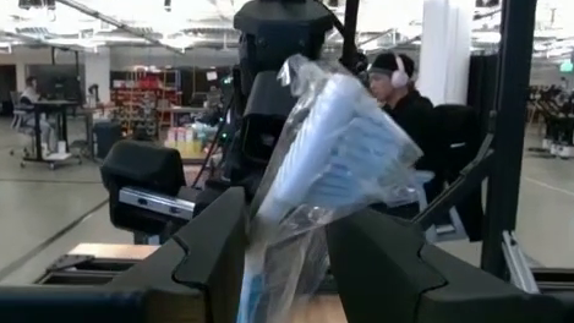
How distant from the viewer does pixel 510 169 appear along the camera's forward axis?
621mm

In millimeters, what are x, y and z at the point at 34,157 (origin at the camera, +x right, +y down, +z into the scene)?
(-3425, -53, 5083)

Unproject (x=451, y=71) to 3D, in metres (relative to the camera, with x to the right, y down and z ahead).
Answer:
(1.858, -1.030, 4.642)

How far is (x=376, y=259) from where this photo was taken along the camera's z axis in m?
0.076

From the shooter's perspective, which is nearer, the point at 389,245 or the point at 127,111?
the point at 389,245

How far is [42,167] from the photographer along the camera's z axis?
5.072 meters

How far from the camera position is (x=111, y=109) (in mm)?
5147

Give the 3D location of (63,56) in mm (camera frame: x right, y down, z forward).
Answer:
(-2971, -1386, 4947)

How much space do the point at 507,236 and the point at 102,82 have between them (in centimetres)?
541.7

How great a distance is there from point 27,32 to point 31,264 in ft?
11.595

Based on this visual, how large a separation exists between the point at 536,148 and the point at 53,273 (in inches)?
245.62

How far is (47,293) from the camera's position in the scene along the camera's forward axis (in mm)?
35

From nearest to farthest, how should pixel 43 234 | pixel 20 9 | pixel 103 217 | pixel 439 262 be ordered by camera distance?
pixel 439 262, pixel 43 234, pixel 103 217, pixel 20 9

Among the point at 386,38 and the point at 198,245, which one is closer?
the point at 198,245

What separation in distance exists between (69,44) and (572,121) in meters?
6.626

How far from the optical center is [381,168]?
0.293 feet

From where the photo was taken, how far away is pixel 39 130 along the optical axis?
193.13 inches

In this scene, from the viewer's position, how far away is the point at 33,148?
510.3 centimetres

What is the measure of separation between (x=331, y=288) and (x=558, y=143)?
237.99 inches

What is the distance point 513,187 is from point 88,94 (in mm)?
5470

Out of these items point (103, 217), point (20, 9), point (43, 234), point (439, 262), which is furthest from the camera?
point (20, 9)

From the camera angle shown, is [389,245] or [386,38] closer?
[389,245]

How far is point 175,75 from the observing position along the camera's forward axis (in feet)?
16.872
